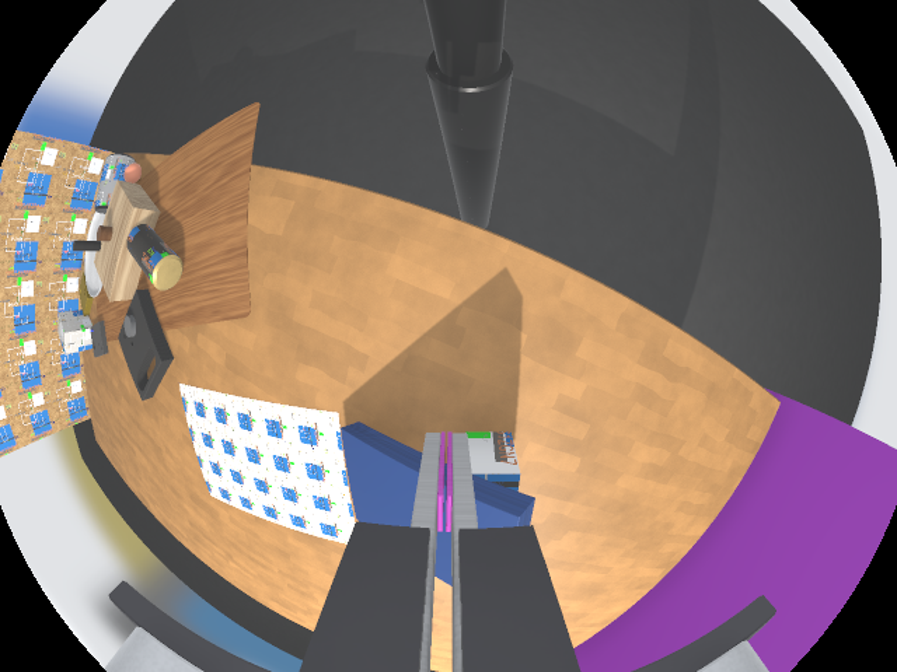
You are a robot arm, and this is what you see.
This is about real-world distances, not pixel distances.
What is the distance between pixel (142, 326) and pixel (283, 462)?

About 31.9 cm

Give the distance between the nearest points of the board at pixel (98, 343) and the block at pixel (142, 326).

About 15.8 cm

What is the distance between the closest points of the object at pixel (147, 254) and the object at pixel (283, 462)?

About 14.3 cm

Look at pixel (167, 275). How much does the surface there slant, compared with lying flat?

About 90°

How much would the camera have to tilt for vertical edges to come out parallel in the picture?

About 80°

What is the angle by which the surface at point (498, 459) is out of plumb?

About 0°

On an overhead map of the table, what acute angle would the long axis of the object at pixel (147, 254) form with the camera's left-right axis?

About 32°

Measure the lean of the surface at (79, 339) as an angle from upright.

About 0°

